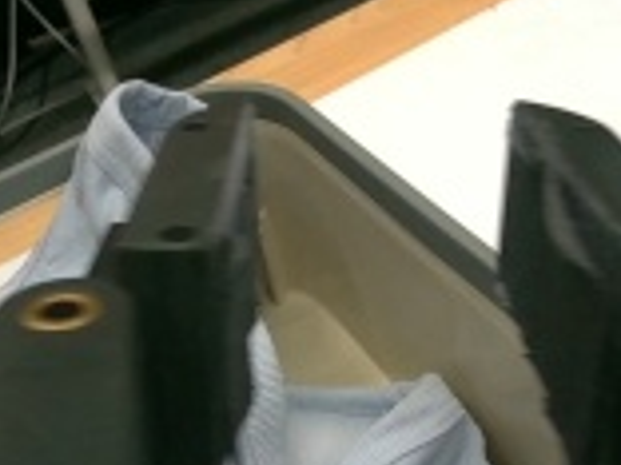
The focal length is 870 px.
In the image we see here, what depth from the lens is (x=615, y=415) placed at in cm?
8.2

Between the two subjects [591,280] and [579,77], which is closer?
[591,280]

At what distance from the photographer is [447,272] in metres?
0.211

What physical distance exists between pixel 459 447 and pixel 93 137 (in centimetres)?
12.8

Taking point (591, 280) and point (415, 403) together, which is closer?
point (591, 280)

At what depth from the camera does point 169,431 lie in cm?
8.4

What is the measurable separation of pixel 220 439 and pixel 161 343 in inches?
0.47

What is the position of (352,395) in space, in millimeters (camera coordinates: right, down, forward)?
(12, 45, 241)

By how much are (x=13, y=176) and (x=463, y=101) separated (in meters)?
0.216

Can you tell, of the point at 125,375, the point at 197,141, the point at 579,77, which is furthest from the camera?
the point at 579,77

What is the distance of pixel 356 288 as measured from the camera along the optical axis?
0.273 metres

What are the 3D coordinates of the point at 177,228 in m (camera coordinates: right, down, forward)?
(-0.013, 0.000, 0.083)

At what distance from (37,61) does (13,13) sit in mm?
181

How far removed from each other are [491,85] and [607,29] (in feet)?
0.223

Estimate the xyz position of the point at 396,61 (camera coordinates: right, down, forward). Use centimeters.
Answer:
(4.4, -8.8, 44.1)

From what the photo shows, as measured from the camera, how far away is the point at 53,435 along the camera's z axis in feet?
0.205

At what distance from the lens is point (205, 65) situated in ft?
6.086

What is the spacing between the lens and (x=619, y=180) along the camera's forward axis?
89 mm

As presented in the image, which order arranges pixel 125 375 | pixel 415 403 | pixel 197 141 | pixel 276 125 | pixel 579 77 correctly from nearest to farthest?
pixel 125 375
pixel 197 141
pixel 415 403
pixel 276 125
pixel 579 77

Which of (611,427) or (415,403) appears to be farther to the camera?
(415,403)

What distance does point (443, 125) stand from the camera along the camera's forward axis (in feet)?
1.279

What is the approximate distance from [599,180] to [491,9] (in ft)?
1.284

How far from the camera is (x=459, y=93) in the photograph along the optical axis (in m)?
0.405
